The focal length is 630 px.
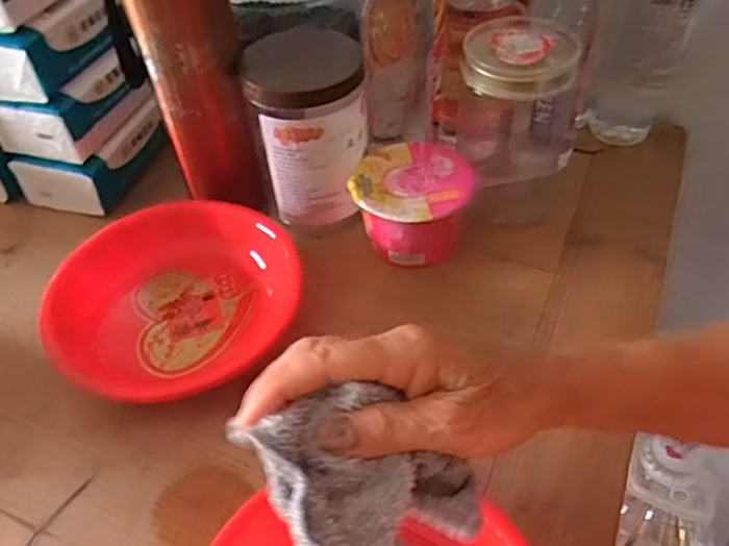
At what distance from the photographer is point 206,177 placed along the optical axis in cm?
56.6

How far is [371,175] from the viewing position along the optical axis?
52.0cm

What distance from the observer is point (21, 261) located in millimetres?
567

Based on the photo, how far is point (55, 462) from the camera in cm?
43.4

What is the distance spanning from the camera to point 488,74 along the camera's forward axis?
462 millimetres

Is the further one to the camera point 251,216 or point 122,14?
point 251,216

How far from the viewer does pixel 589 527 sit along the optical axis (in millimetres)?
389

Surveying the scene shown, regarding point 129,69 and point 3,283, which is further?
point 3,283

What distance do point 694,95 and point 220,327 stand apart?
1.613 ft

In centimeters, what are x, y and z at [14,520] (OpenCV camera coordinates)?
(-22.6, 15.9, 40.8)

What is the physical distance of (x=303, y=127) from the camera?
48.3cm

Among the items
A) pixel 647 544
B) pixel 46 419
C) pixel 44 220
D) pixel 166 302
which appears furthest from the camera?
pixel 647 544

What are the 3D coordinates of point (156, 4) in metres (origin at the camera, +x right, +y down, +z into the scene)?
(-0.148, -0.191, 0.451)

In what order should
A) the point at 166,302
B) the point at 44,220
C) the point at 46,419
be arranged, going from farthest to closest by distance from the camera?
1. the point at 44,220
2. the point at 166,302
3. the point at 46,419

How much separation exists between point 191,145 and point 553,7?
0.340 metres

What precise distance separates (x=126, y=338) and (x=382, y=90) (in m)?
0.303

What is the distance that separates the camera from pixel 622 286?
540 mm

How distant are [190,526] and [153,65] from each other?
1.095ft

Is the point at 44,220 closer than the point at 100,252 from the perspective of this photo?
No

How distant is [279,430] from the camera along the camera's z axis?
25.7 cm

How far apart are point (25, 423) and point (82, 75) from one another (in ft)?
0.964

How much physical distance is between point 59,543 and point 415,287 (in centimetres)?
30.9

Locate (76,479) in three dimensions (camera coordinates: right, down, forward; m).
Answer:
(-0.193, 0.139, 0.425)
